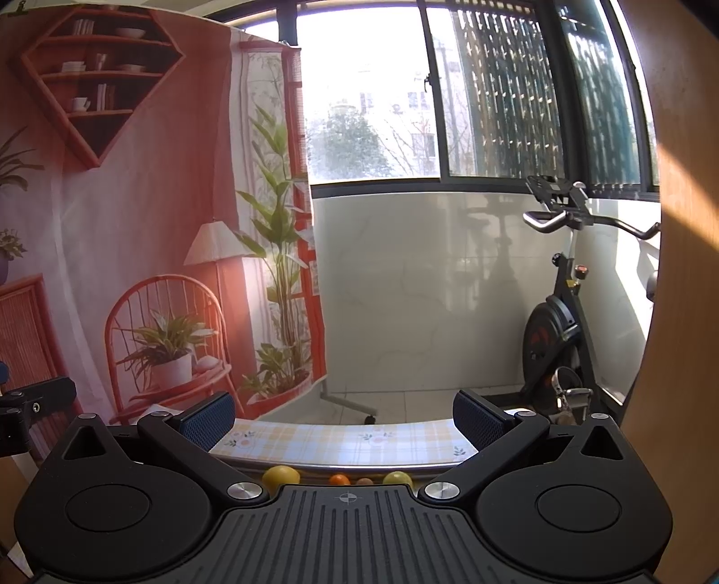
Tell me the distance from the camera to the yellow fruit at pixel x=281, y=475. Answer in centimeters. Estimated at 47.3 cm.
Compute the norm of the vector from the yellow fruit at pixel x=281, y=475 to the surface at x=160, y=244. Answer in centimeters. Looks like 71.2 cm.
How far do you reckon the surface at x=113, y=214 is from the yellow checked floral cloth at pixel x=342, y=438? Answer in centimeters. They're about 78.9 cm apart.
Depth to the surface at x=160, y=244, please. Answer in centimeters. I'd say 83.0 cm.
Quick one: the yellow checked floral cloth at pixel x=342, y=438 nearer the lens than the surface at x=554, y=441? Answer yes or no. No.
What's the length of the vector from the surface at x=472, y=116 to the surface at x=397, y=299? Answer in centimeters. About 104.3 cm, straight-line.
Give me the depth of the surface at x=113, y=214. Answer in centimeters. 69.9 cm or so.
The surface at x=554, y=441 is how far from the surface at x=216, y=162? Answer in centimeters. approx 110.7 cm
